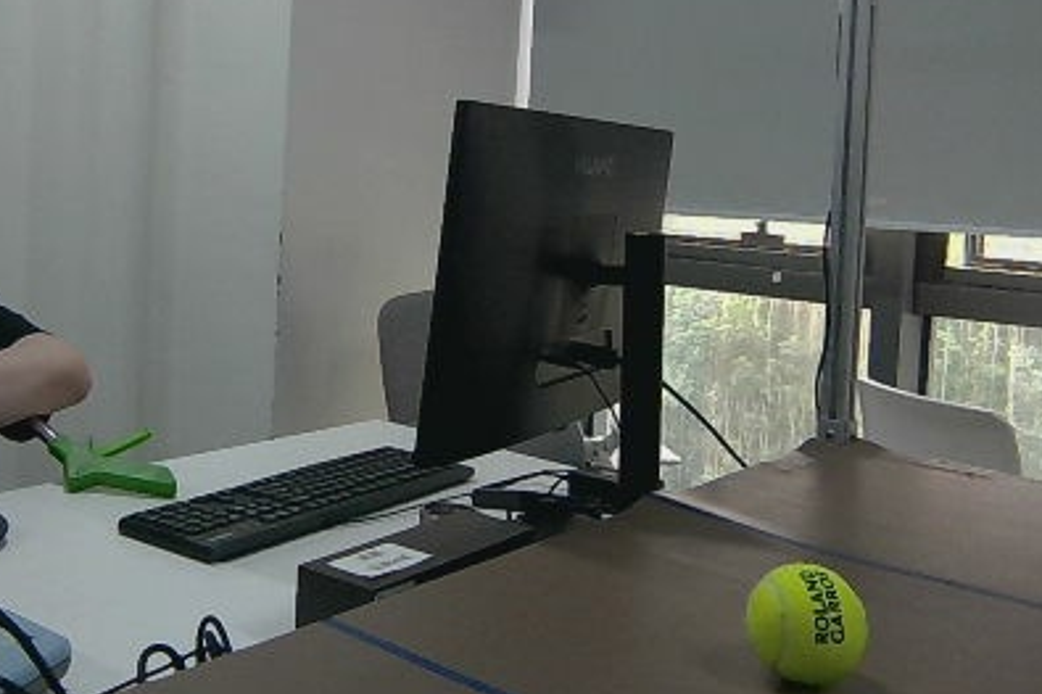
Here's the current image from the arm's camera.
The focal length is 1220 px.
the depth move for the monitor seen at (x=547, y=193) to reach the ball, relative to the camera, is closer
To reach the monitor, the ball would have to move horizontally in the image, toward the left.
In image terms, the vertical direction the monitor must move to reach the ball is down.
